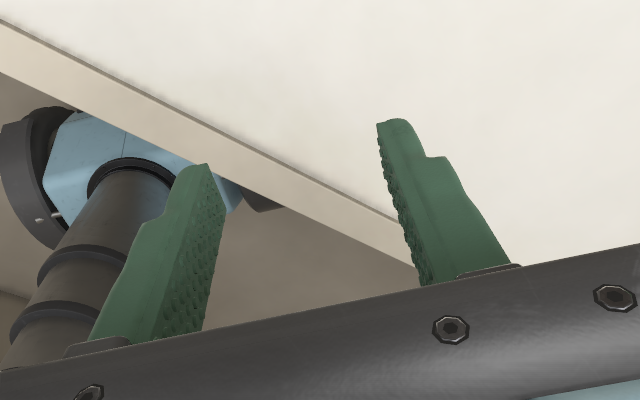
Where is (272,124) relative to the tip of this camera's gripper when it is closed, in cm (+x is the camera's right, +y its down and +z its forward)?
(-3.6, -5.9, 26.3)

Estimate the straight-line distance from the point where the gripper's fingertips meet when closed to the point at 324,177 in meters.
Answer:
0.297

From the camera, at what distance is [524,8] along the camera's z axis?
371 millimetres

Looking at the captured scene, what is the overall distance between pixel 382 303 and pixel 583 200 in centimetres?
50.0

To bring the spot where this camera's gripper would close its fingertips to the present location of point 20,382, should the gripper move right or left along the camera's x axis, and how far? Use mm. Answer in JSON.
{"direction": "left", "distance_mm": 38}

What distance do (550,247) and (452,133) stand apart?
20.1 centimetres

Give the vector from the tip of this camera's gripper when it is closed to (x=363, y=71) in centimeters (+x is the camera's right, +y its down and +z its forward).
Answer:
(4.5, -10.1, 24.0)

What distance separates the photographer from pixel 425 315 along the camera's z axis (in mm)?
61

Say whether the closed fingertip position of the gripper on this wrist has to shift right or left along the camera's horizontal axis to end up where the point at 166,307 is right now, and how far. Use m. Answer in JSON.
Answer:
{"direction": "left", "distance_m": 0.025}

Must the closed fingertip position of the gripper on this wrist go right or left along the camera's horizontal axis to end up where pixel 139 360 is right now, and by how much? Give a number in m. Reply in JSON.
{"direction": "left", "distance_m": 0.019}

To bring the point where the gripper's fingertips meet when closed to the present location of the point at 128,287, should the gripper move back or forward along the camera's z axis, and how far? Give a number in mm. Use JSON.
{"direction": "back", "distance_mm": 51}

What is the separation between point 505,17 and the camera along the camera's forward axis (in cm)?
37.4

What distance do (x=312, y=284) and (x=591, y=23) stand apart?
130.4cm

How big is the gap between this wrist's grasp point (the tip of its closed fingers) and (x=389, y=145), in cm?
3.6

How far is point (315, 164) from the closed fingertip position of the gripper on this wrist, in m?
0.289

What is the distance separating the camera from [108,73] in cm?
38.1

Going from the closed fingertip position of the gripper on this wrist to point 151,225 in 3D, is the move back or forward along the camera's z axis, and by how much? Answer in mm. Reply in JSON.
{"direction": "back", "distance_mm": 30}

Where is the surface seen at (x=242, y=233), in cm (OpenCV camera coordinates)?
(-24.7, 10.7, 144.1)

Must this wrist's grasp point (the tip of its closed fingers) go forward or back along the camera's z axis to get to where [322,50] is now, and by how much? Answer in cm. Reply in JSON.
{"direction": "forward", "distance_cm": 22.9}

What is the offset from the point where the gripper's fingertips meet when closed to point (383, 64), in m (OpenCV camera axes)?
(0.062, -0.106, 0.238)
